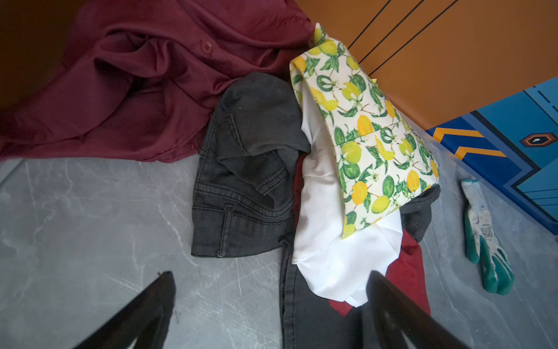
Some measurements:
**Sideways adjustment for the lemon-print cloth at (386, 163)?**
12.7 centimeters right

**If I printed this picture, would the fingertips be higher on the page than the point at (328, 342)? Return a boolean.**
true

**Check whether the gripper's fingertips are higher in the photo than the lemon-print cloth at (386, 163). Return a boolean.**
false

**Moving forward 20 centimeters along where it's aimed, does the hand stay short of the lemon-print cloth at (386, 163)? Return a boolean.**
false

